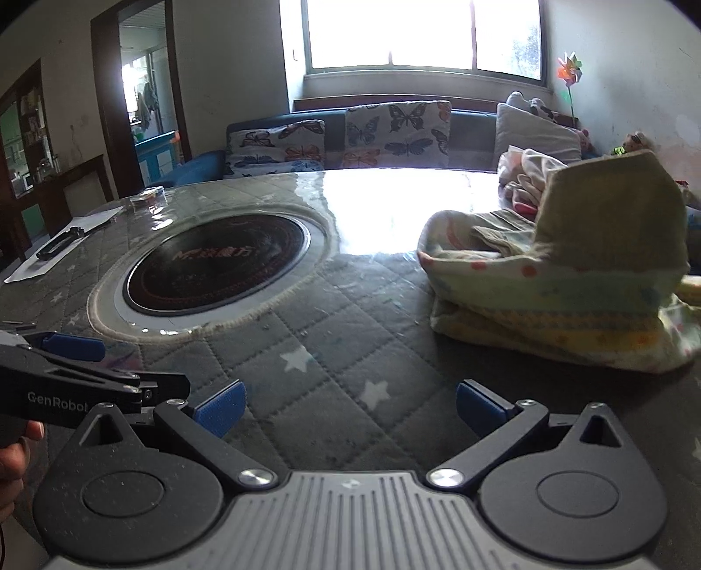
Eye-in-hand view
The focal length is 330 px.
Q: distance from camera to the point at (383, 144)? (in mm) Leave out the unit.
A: 1645
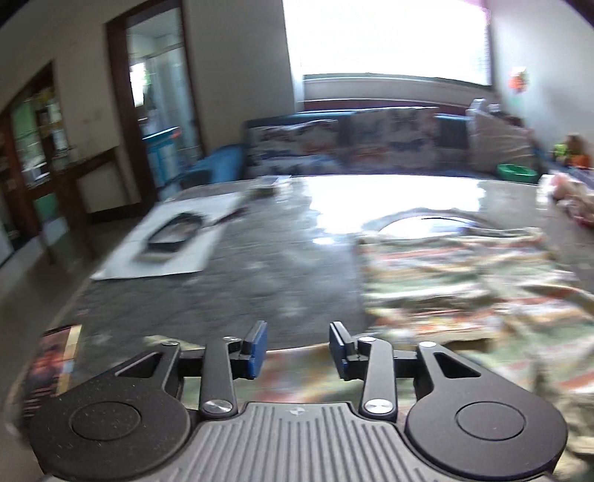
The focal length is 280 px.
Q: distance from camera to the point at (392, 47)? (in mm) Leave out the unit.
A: 1992
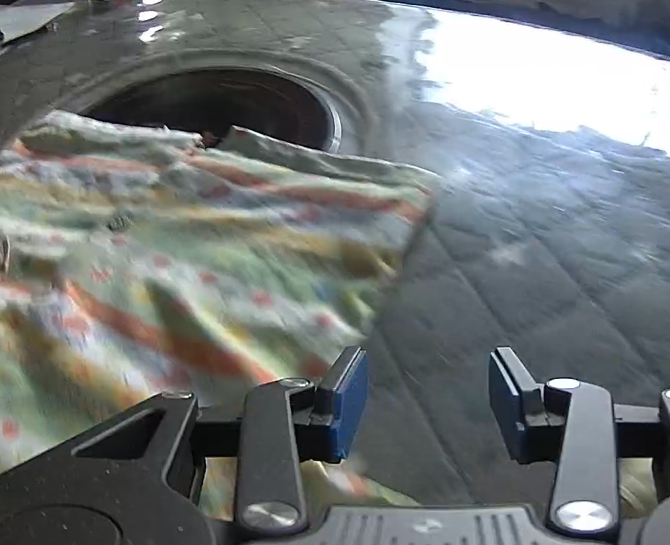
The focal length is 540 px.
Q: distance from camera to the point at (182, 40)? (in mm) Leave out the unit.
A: 510
